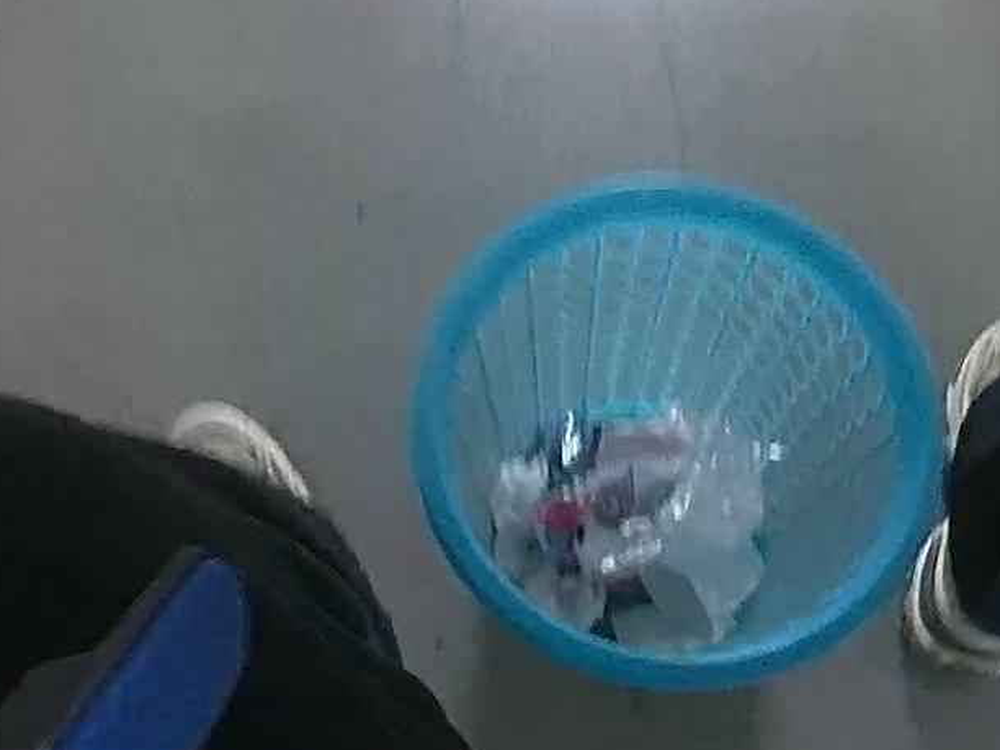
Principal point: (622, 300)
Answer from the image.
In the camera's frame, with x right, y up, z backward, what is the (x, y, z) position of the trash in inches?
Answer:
(-0.4, -5.8, -24.4)
